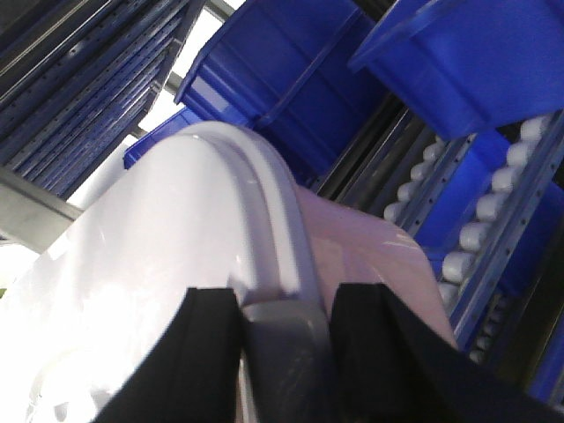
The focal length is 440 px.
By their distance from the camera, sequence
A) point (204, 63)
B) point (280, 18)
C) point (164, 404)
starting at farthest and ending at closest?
point (280, 18) > point (204, 63) > point (164, 404)

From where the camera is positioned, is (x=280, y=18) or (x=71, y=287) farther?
(x=280, y=18)

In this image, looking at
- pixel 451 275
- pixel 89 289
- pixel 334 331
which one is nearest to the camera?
pixel 334 331

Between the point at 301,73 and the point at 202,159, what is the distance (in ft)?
2.553

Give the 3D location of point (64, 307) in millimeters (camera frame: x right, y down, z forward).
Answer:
(-98, 50, 197)

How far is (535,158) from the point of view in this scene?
1.524 feet

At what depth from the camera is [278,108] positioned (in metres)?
0.775

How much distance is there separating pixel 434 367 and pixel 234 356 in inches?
1.53

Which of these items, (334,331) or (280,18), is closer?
(334,331)

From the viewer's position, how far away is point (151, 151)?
18.7 centimetres

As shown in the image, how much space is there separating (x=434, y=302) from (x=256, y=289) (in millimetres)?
88

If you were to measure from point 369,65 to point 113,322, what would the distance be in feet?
1.503

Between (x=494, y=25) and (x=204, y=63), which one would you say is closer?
(x=494, y=25)

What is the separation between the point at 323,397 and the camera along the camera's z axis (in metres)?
0.092

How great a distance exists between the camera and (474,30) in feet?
1.400

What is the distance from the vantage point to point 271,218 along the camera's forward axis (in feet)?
0.409

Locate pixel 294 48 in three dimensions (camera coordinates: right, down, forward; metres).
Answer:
(0.030, -0.338, 0.992)

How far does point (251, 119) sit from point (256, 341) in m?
0.748

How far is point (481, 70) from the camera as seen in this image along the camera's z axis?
17.66 inches

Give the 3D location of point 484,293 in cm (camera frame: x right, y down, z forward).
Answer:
(19.1, 9.1, 41.1)

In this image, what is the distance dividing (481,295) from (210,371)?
39.1cm

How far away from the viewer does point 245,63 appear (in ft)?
2.678

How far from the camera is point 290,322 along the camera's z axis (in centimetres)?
10.1
